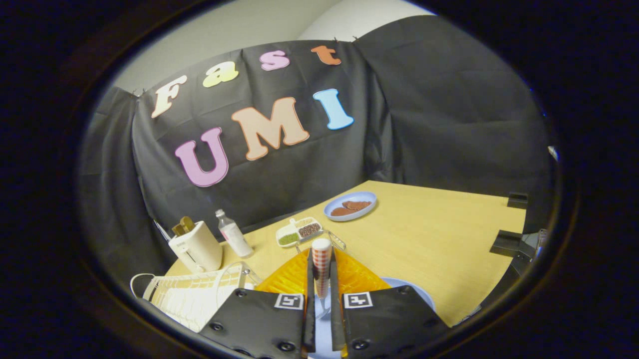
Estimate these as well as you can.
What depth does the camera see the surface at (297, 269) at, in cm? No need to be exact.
10 cm
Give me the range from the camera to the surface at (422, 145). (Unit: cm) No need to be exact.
90 cm
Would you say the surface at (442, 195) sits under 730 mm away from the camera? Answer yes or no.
yes
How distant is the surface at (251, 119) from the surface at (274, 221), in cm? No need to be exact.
65 cm
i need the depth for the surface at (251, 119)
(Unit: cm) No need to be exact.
73 cm
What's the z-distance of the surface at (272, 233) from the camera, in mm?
602 mm
